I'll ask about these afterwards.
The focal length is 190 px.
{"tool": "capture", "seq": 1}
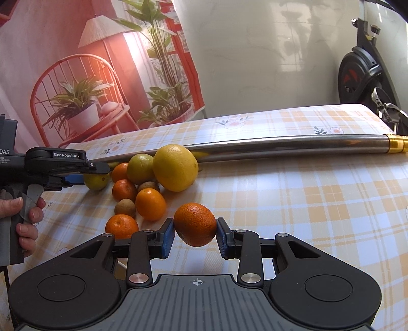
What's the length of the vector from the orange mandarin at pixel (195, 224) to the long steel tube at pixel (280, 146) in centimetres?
16.7 cm.

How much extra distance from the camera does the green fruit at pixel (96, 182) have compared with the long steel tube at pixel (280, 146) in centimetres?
5.9 cm.

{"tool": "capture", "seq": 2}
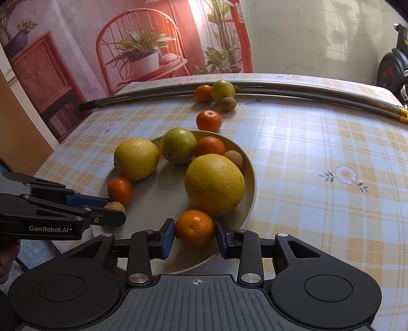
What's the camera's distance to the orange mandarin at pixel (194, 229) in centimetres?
12.9 cm.

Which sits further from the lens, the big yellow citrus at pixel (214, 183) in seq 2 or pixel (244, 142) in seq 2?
Pixel (244, 142) in seq 2.

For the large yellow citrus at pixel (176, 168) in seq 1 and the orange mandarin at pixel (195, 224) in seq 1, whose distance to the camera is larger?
The large yellow citrus.

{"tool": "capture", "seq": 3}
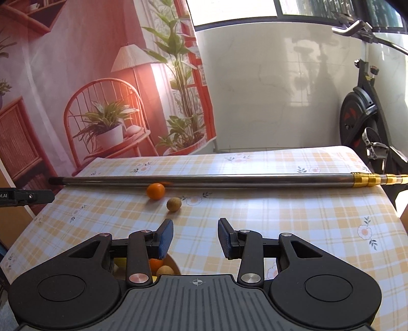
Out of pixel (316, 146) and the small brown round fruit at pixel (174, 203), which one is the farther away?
Pixel (316, 146).

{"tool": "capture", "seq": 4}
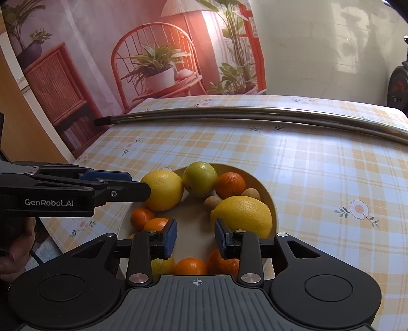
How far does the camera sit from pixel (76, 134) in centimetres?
68.8 cm.

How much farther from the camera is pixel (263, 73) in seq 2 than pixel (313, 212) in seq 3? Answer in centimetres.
92.6 cm.

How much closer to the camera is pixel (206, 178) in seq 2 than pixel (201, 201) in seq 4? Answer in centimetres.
9.8 cm.

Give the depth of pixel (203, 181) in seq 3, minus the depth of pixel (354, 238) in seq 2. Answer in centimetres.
25.8 cm.

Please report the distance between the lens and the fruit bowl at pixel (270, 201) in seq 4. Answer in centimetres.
19.9 cm.

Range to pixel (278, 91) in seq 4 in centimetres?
123.5 cm.

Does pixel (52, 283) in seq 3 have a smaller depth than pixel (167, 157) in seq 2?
Yes.

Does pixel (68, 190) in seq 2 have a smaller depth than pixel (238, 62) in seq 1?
Yes.

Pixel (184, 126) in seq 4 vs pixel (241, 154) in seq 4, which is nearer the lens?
Pixel (241, 154) in seq 4.

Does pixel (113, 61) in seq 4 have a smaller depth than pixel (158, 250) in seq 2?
No.

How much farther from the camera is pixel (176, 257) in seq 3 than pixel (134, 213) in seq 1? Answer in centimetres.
4.3 cm.

